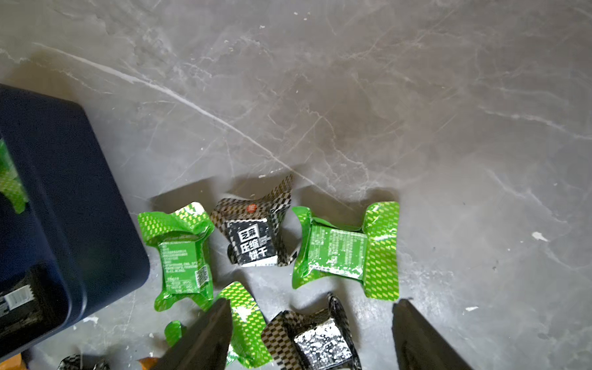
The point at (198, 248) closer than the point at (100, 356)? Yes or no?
yes
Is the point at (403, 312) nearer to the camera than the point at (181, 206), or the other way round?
the point at (403, 312)
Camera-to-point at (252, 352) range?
19.9 centimeters
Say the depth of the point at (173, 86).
20.8 centimeters
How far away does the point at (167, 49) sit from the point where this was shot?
20.7 centimeters
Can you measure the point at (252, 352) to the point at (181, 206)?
13.7 centimeters
